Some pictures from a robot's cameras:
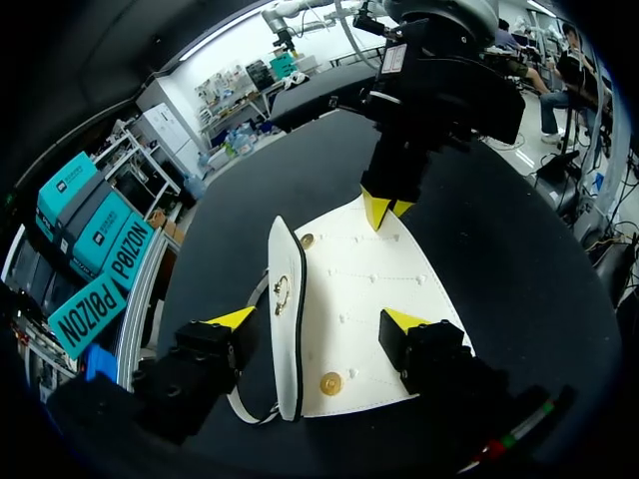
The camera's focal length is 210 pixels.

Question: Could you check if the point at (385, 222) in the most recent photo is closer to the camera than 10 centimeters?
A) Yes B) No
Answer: B

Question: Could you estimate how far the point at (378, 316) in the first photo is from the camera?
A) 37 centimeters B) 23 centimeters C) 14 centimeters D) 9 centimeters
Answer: C

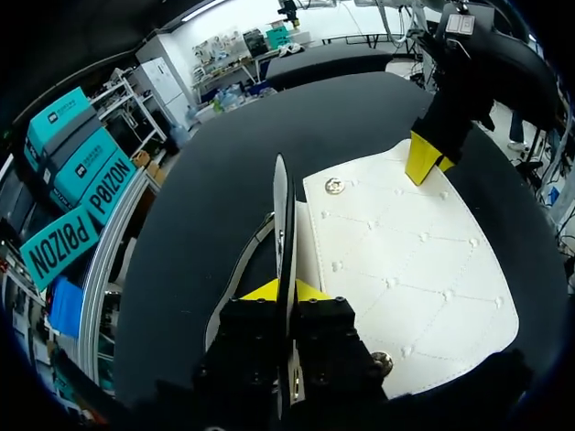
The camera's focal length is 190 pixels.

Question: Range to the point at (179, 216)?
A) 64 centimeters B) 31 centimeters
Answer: B

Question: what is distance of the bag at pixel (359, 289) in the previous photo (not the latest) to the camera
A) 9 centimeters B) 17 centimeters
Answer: B

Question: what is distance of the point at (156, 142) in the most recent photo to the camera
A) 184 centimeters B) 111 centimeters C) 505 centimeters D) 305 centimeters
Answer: D

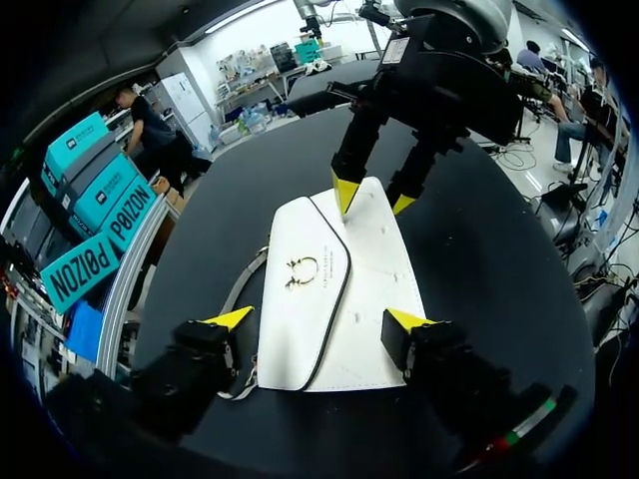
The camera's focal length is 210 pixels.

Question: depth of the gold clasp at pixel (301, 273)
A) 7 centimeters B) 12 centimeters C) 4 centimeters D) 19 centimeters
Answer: D

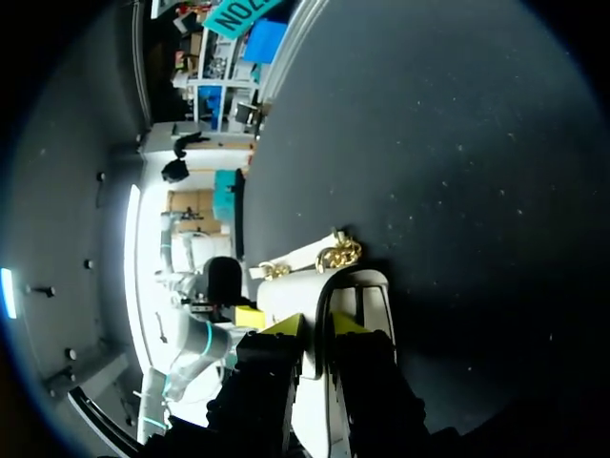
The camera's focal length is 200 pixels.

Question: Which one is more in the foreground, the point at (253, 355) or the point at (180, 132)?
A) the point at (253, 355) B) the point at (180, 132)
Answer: A

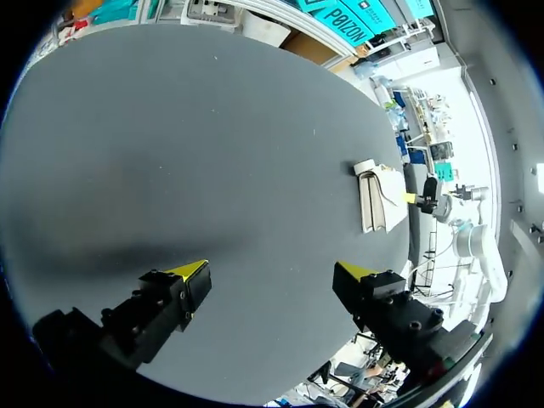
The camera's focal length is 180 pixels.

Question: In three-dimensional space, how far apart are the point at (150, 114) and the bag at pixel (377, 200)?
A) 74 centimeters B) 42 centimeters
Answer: B

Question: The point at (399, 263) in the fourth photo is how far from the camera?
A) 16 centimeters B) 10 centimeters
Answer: B

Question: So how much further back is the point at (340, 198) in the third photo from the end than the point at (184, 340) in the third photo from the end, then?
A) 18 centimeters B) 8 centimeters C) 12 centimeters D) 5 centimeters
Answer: C

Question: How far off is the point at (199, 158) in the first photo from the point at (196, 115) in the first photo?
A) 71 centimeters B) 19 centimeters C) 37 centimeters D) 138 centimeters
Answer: D

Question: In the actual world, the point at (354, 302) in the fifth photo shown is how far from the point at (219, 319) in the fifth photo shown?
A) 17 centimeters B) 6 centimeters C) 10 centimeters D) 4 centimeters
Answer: A

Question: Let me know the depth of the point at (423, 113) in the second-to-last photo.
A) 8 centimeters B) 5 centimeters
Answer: A

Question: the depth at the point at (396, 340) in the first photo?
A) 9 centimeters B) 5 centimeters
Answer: A

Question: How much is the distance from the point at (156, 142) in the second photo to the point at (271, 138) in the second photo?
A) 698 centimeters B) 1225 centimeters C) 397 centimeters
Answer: C

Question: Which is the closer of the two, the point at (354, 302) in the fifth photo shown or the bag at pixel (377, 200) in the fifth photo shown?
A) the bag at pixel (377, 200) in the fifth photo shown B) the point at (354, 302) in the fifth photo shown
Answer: B

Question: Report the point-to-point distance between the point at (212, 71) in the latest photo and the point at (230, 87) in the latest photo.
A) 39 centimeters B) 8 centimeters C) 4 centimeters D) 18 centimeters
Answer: C

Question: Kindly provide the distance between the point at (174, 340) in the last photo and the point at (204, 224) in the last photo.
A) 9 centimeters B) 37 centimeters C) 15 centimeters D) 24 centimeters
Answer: C

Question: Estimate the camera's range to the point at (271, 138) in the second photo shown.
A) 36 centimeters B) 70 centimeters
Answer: A

